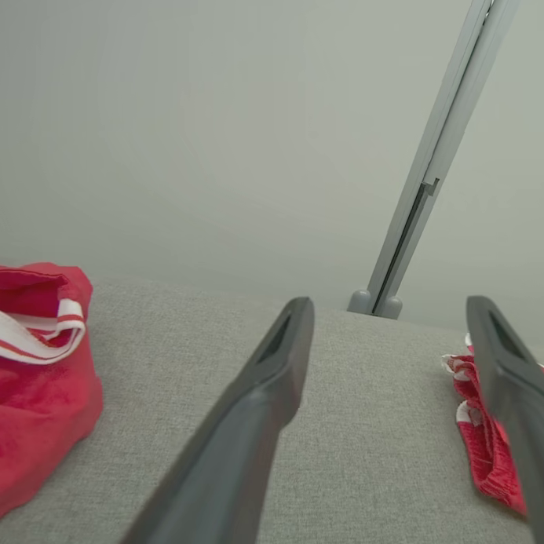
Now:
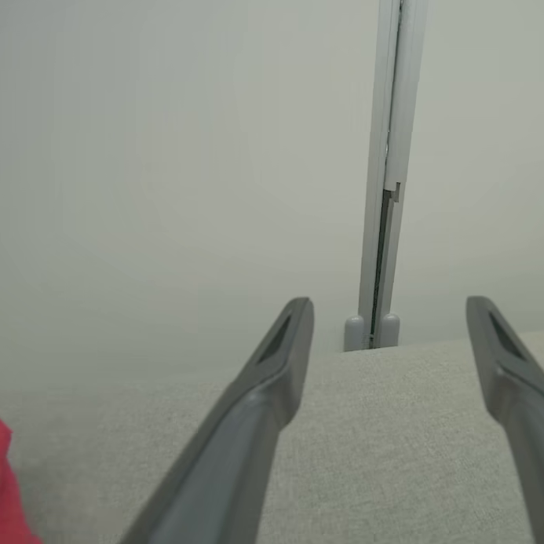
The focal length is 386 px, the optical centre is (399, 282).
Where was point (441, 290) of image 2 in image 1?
[447, 288]
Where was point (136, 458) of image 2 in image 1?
[177, 342]
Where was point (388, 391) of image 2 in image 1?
[393, 351]
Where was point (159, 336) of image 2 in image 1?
[184, 258]
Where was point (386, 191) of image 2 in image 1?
[424, 184]
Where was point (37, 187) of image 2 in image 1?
[117, 92]
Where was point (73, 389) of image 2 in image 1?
[123, 276]
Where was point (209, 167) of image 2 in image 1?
[274, 118]
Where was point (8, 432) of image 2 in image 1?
[91, 286]
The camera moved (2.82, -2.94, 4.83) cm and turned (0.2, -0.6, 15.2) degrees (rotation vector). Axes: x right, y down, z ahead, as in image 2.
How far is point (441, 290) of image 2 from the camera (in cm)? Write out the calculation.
In image 1: (447, 288)
Lens distortion: small
With the camera's turn undone = (447, 288) rotated by (-0.2, 0.6, -15.2) degrees = (451, 276)
Shift in y = 276 - 290 = -14 px
Pixels from centre = 276 - 282 = -6 px
Depth = (focal length * move down - pixels from centre * move ahead) / shift = (386 * (-2.94) - (-6) * 4.83) / (-14) = (-1134.84 - (-28.98)) / (-14) = -1105.86 / (-14) = 79.0 cm
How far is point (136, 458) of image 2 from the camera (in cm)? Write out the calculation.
In image 1: (177, 342)
Lens distortion: too large to triangulate
Depth: about 27.0 cm
